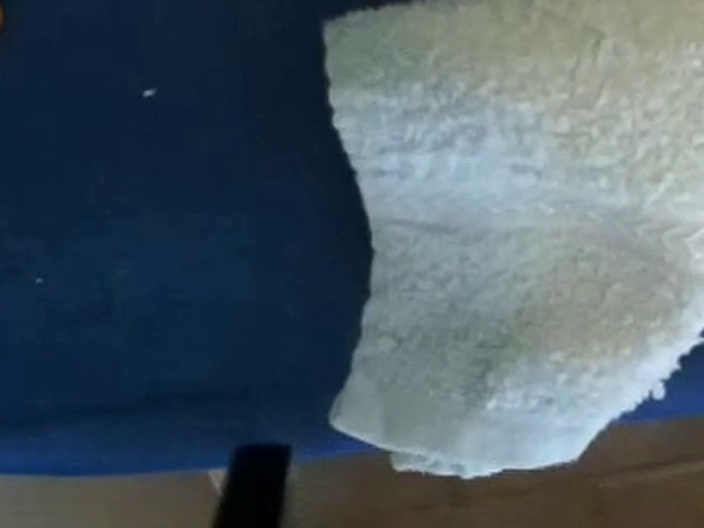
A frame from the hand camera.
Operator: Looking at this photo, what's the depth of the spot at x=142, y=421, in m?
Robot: Its depth is about 0.374 m.
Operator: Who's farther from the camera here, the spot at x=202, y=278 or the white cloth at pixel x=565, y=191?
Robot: It's the spot at x=202, y=278.
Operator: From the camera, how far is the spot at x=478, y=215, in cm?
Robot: Around 30.4 cm.
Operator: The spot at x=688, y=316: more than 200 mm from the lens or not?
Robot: yes
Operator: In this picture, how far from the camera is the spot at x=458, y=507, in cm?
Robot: Somewhere near 140.3 cm.
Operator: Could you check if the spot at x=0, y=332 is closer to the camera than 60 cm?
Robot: yes
